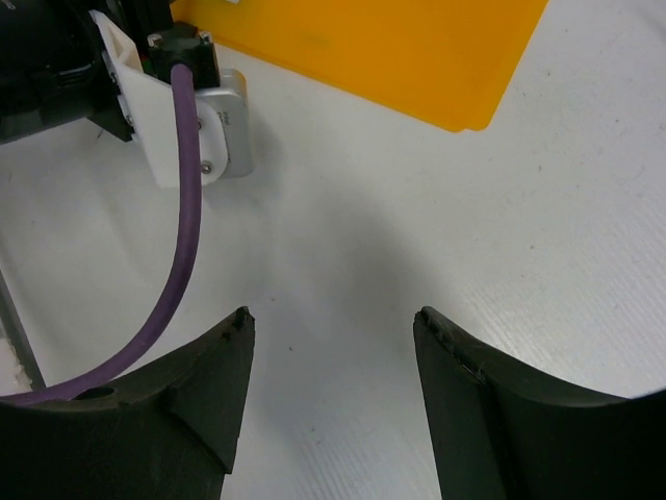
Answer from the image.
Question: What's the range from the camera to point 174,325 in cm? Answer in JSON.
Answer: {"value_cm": 25.2}

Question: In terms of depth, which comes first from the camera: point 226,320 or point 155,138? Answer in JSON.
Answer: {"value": "point 226,320"}

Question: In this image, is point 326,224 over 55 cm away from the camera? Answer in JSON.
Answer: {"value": false}

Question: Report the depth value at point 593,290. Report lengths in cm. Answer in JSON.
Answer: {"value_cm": 20.1}

